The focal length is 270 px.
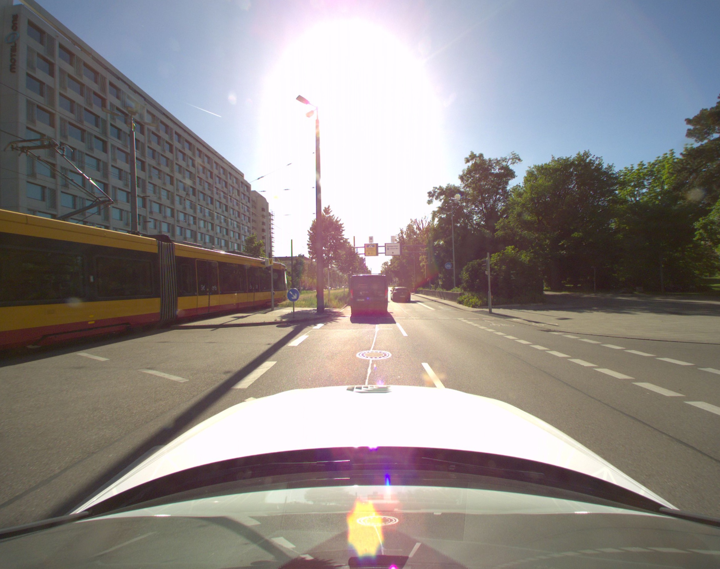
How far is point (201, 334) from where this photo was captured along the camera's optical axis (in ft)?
28.8

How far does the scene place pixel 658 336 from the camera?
754 centimetres

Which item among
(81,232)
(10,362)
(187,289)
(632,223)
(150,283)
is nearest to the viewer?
(10,362)

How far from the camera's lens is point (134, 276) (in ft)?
28.7

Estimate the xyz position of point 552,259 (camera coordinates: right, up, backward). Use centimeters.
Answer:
(2710, 340, -3890)

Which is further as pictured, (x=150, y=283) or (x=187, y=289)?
(x=187, y=289)

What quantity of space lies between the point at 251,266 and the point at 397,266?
5607 cm

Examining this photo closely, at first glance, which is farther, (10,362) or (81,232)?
(81,232)

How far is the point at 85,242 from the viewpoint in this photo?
742cm

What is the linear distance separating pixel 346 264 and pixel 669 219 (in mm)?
30588

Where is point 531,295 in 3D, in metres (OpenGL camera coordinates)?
(11.32, -0.87, -18.27)

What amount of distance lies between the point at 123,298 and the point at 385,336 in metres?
8.25

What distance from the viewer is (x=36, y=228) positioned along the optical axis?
640 cm

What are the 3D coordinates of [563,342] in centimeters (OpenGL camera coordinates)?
(531, -157, -721)

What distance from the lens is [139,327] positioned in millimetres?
9188

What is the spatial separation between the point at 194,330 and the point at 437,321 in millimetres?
9555

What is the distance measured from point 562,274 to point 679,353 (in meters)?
46.4

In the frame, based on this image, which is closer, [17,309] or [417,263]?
[17,309]

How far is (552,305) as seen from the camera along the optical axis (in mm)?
17181

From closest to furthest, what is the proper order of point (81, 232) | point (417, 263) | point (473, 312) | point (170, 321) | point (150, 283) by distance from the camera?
point (81, 232) → point (150, 283) → point (170, 321) → point (473, 312) → point (417, 263)

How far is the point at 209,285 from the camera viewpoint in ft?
40.6

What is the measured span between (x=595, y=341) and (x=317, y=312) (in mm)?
12159

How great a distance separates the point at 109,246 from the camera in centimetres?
802
